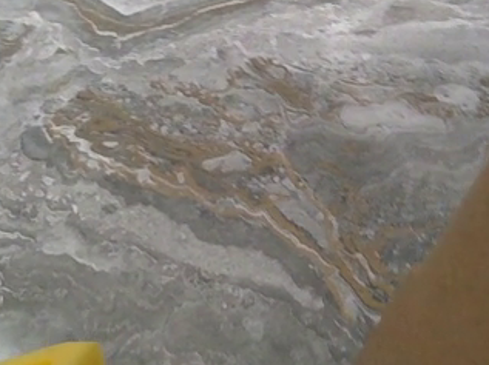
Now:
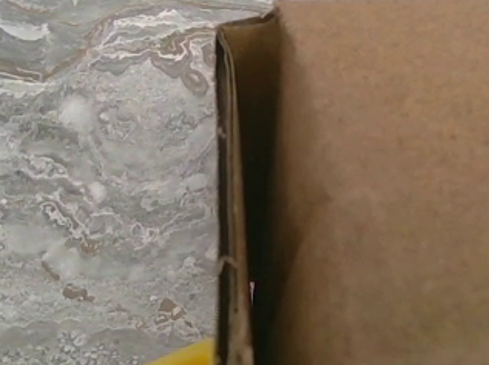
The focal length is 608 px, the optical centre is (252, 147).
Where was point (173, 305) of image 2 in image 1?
out of view
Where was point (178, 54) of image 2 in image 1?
out of view
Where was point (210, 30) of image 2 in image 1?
out of view
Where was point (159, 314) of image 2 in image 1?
out of view
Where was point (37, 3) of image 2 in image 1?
out of view
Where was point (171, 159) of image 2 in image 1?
out of view
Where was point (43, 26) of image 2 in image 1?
out of view
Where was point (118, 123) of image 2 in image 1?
out of view
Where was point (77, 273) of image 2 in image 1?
out of view
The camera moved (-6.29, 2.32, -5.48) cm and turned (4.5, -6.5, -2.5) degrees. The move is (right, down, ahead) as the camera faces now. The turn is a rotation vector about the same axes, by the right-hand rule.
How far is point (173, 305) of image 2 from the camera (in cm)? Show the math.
Match in image 1: out of view, so can't triangulate
Estimated depth ~ 21.5 cm
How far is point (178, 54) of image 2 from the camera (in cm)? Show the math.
Match in image 1: out of view, so can't triangulate
Estimated depth ~ 30.1 cm
